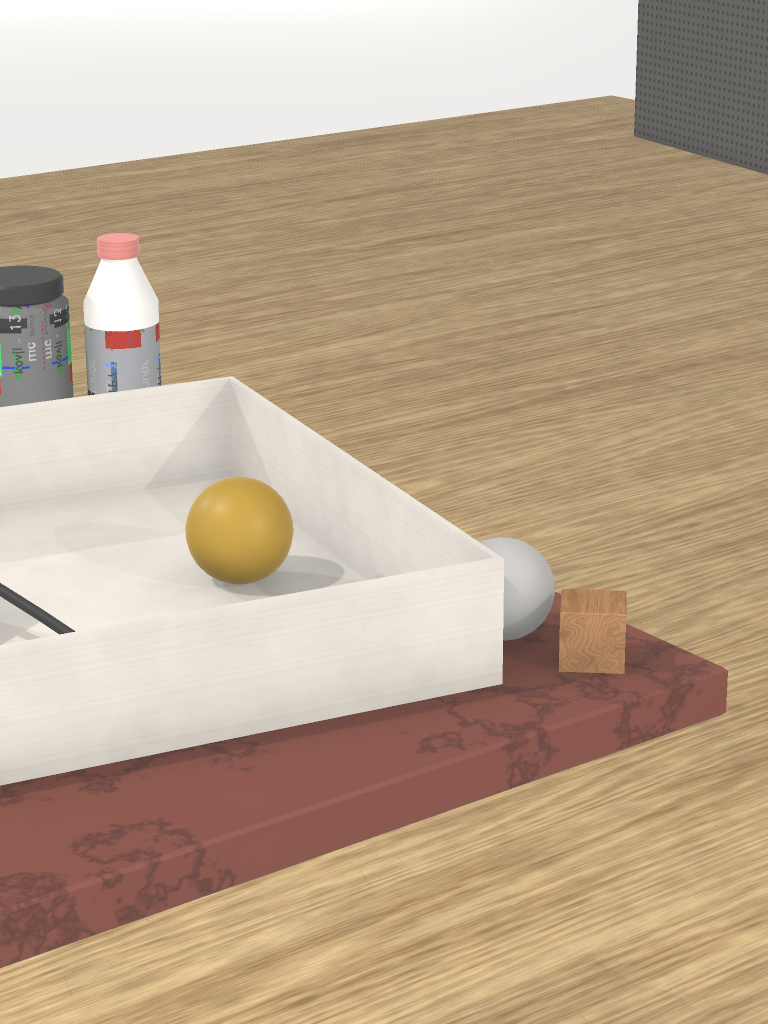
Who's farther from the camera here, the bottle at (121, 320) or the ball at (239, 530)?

the bottle

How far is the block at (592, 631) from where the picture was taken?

around 1.29 metres

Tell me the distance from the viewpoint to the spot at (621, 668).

around 1.30 metres

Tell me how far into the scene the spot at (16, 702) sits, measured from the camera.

around 1.16 metres

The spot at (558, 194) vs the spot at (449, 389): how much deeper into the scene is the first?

around 1.70 metres

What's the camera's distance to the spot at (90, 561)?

around 1.46 metres

